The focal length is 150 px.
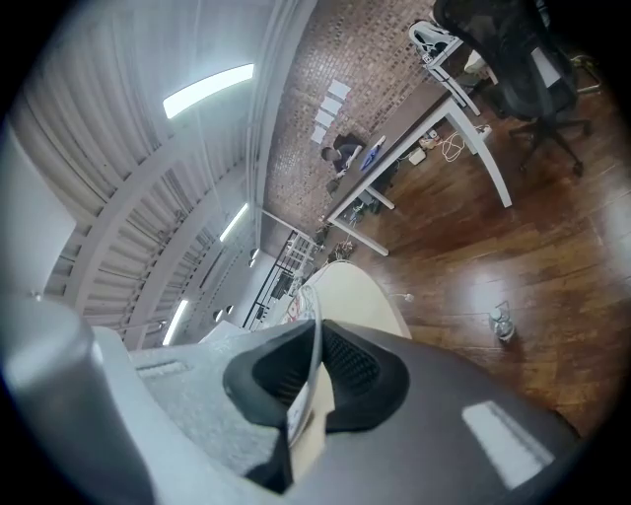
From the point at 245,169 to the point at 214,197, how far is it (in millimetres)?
1030

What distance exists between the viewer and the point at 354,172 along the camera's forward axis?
1101 mm

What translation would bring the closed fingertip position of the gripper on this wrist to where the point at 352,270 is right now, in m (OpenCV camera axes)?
(0.090, 0.004, 0.270)

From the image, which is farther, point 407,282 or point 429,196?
point 429,196

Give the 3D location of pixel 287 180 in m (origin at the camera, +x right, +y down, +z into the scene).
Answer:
(-0.824, -1.732, 3.534)

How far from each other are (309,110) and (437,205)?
243.9cm

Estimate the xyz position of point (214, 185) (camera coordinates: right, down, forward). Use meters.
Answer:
(-1.798, -1.069, 2.132)

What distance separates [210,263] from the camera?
12.481 ft

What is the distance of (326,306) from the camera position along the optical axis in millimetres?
403

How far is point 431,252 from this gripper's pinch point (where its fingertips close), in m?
1.17

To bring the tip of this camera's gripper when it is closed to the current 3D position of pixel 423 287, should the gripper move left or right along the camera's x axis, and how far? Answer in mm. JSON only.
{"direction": "right", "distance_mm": 701}

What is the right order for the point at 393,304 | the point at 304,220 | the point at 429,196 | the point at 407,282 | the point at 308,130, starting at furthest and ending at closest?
the point at 304,220 → the point at 308,130 → the point at 429,196 → the point at 407,282 → the point at 393,304

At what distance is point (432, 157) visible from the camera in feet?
4.48

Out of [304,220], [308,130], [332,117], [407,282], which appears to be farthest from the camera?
[304,220]

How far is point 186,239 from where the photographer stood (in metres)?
2.21

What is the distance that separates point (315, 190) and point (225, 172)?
84.41 inches

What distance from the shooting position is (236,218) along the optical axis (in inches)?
130.36

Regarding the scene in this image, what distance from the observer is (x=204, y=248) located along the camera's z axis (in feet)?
11.59

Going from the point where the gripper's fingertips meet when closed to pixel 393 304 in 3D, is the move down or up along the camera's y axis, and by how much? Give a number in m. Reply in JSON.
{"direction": "down", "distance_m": 0.036}

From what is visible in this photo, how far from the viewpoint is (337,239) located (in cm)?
321.0

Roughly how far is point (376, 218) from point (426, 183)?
824mm

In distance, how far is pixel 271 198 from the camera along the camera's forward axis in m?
4.38

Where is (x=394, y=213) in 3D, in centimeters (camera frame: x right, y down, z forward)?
(88.2, -41.5, 163.8)

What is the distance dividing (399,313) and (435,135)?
232.7cm

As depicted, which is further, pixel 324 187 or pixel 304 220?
pixel 304 220

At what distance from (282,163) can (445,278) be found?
360.9 centimetres

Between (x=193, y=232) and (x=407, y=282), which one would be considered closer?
(x=407, y=282)
